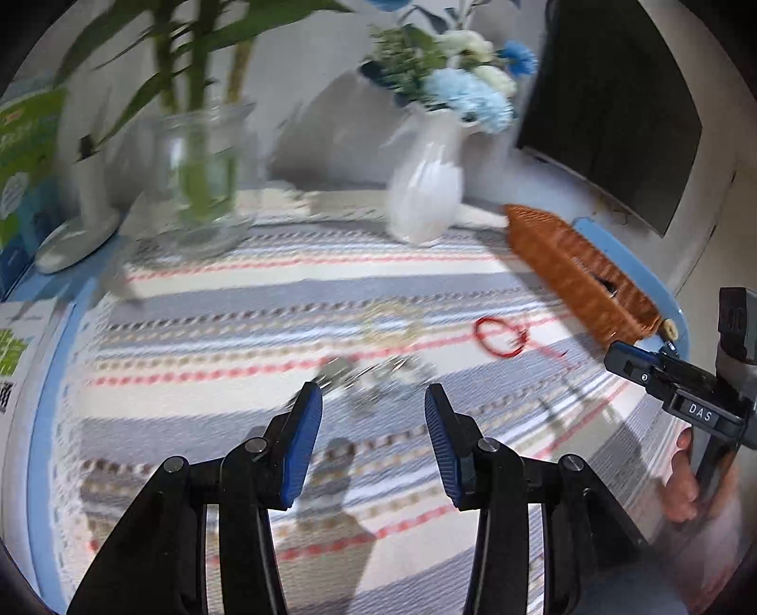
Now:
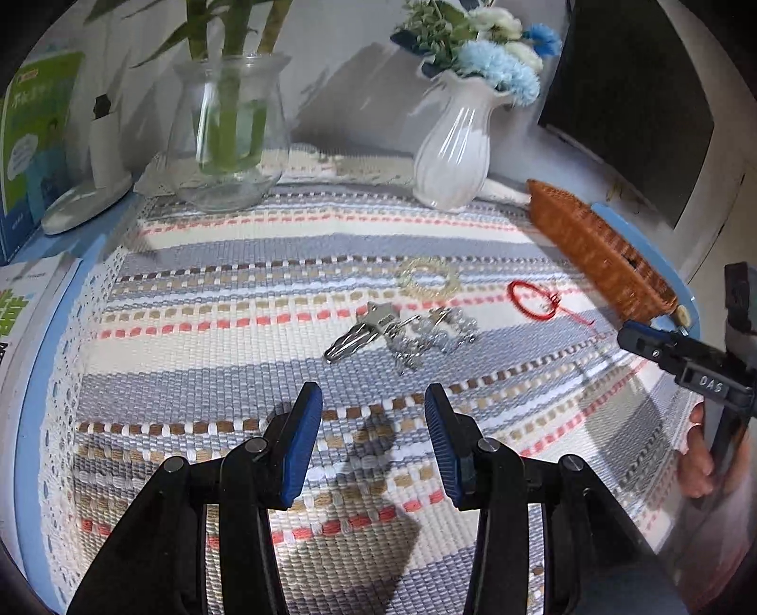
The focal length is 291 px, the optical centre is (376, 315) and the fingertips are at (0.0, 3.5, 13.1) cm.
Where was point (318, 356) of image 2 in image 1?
[282, 406]
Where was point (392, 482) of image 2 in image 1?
[345, 518]
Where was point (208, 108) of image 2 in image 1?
[180, 160]
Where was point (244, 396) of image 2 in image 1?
[219, 441]
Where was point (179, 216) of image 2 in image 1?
[161, 262]
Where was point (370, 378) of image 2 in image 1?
[328, 426]
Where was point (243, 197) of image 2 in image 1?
[221, 240]
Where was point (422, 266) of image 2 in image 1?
[387, 310]
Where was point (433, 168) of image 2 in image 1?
[404, 203]
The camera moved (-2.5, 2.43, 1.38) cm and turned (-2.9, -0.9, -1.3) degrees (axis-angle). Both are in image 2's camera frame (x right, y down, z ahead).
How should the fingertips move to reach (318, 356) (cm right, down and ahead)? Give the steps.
Match in image 1: (282, 406)
Lens distortion: too large to triangulate
Depth ≈ 16.0 cm
Right of the camera = (x - centre x) · depth / focal length = (318 - 376) · 16.0 / 291 = -3.2 cm
Down from the camera = (y - centre y) · depth / focal length = (356 - 315) · 16.0 / 291 = 2.3 cm
Offset = (right, down, depth) - fingertips = (-3.2, 2.3, 16.0) - (0.0, 3.5, 13.1) = (-3.2, -1.2, 2.9) cm
Would the fingertips close on that exact spot? no
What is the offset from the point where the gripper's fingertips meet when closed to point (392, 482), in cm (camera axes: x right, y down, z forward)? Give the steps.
Match in image 1: (345, 518)
Lens distortion: too large to triangulate
Depth ≈ 12.0 cm
Right of the camera ≈ 0.8 cm
Down from the camera ≈ 7.9 cm
Offset = (right, down, depth) - fingertips = (0.8, 7.9, 12.0) - (0.0, 3.5, 13.1) = (0.8, 4.4, -1.1) cm
Would the fingertips close on that exact spot? no
